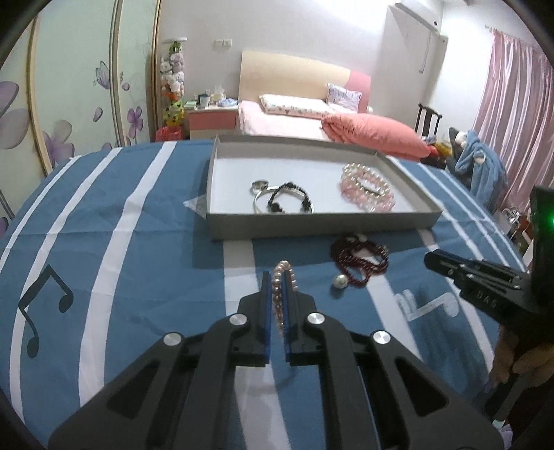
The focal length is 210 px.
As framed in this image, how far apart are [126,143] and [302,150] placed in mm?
1481

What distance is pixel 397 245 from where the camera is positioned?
0.232 m

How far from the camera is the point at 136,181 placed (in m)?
0.259

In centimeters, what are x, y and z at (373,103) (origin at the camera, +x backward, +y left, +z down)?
(-214.5, -120.6, -153.2)

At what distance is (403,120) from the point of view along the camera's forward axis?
7.689 ft

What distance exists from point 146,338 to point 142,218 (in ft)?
0.459

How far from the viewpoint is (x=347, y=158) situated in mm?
384

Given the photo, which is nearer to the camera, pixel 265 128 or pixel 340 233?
pixel 340 233

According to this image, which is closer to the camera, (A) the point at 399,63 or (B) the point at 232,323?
(B) the point at 232,323

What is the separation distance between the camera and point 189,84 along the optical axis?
1.655 metres

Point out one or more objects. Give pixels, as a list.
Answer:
- small pink pearl bracelet [277,285]

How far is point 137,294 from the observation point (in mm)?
145

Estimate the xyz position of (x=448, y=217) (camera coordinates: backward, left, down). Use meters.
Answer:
(-0.311, -0.330, -0.015)

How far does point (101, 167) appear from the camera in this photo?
0.282 meters

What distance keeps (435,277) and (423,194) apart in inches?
6.06

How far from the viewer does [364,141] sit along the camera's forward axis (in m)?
1.137

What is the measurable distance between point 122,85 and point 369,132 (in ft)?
5.592

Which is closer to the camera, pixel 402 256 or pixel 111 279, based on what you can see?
pixel 111 279
